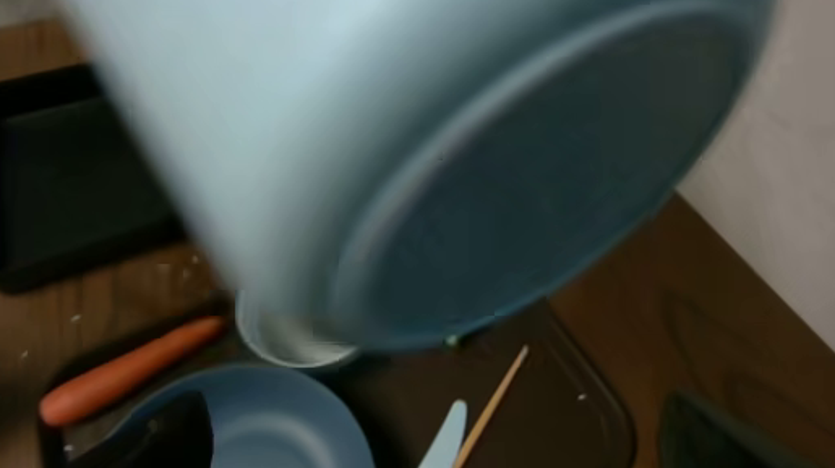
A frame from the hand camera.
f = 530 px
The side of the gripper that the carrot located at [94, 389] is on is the left.
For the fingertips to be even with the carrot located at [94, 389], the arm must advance 247 mm.
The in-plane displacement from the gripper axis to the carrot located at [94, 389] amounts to 268 mm left and 202 mm down.
